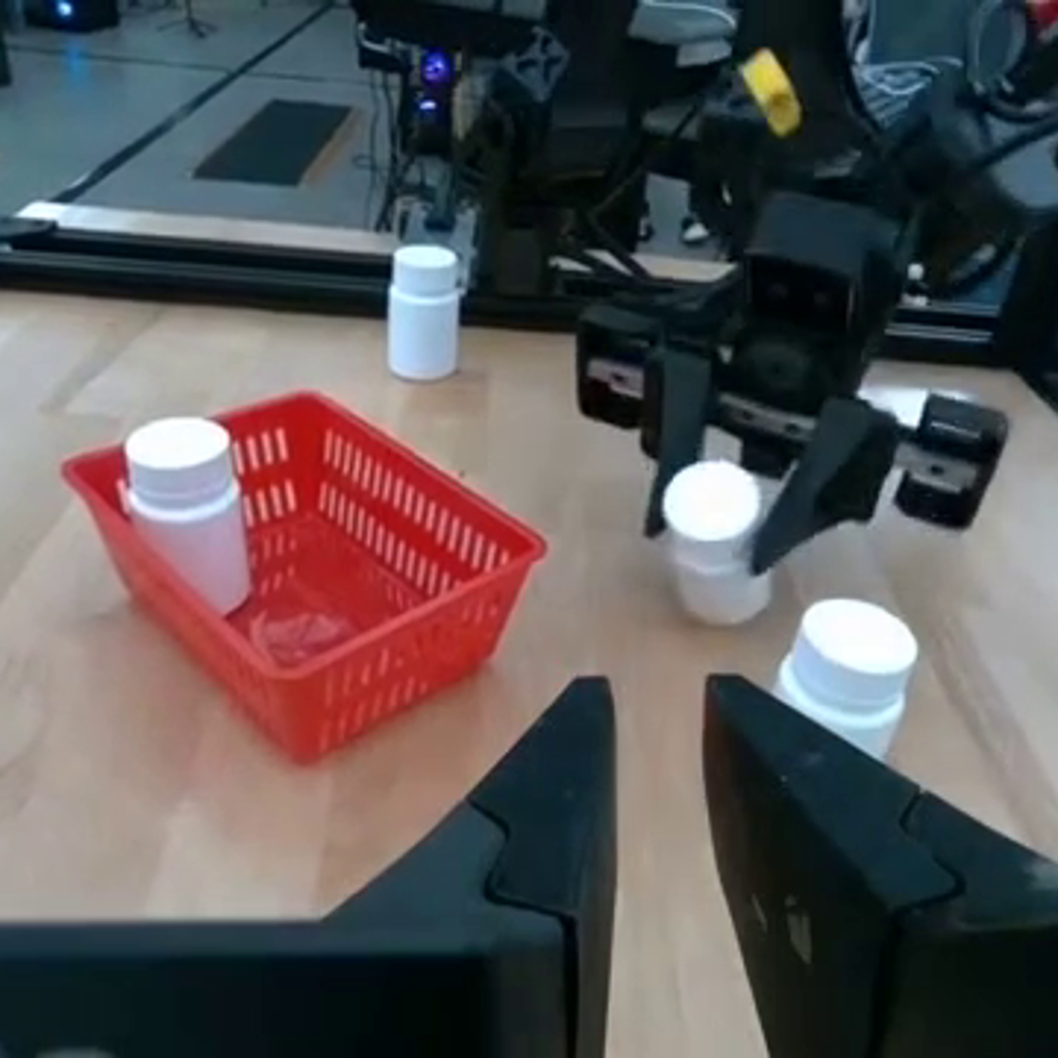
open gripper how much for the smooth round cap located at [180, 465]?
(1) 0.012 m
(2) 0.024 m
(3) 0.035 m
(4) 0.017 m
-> 3
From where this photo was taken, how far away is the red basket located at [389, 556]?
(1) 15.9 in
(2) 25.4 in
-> 1
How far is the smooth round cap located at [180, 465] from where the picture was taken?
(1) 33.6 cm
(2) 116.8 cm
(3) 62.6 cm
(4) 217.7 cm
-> 1
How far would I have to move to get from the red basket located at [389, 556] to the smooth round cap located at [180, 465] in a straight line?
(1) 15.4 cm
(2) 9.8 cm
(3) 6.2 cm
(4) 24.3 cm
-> 2
